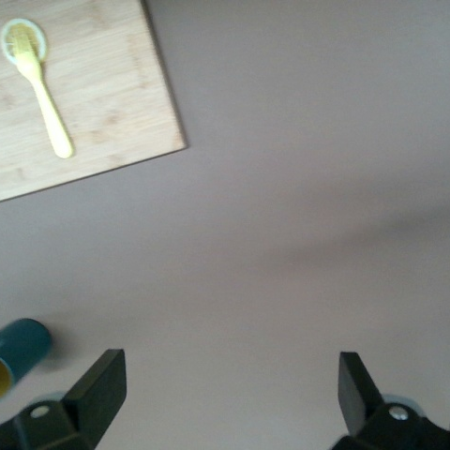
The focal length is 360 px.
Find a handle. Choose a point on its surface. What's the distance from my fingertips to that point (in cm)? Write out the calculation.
Where the fingertips would meet: pixel (236, 358), depth ≈ 16.4 cm
Handle: pixel (58, 136), depth ≈ 48.8 cm
Ahead = object depth - fingertip depth = 48.8 - 16.4 = 32.4 cm
Right of the fingertips ≈ -26.3 cm
Down from the fingertips ≈ -18.2 cm
Total distance = √(ahead² + right² + down²) = √(32.4² + (-26.3)² + (-18.2)²) = 45.5 cm
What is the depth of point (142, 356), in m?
0.58
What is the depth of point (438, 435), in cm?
10.1
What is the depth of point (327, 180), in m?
0.51
